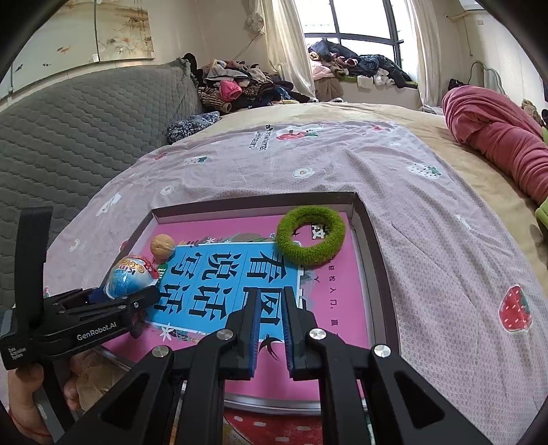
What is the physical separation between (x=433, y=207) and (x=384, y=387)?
28.4 cm

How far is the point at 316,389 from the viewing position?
120 millimetres

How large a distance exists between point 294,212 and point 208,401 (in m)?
0.21

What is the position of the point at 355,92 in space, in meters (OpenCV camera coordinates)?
(0.987, -1.741, 1.893)

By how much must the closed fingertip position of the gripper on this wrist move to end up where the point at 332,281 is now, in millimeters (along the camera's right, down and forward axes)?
(54, 3, 58)

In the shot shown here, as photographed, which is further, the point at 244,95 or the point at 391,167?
the point at 244,95

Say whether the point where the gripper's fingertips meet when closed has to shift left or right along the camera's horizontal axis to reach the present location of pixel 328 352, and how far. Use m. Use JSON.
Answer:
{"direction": "right", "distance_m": 0.018}

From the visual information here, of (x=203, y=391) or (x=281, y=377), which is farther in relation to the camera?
(x=281, y=377)

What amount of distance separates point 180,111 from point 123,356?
53.44 inches

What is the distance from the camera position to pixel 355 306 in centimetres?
16.3

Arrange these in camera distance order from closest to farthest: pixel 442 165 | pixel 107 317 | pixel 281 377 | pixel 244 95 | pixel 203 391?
pixel 203 391 → pixel 107 317 → pixel 281 377 → pixel 442 165 → pixel 244 95

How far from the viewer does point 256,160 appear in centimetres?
40.7

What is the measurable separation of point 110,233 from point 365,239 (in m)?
0.43

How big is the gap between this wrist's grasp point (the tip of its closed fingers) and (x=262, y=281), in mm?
74

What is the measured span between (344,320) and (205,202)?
22.9cm

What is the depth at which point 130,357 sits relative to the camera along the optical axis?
0.15 metres

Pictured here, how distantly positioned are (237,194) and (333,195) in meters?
0.14

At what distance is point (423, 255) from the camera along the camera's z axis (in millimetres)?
184

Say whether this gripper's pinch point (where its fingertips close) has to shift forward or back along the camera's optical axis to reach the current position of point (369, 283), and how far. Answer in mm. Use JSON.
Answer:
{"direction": "forward", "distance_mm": 44}

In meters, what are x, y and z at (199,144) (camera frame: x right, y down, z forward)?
(-0.245, -0.318, 0.627)

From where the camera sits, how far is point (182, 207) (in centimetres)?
29.0

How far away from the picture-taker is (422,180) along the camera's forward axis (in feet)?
0.93

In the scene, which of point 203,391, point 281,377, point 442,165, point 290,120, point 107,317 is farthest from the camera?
point 290,120

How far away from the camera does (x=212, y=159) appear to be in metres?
0.47

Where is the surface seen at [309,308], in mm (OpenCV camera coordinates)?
(32, 59, 173)

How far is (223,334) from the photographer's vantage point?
0.07 metres

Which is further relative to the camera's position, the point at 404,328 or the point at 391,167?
the point at 391,167
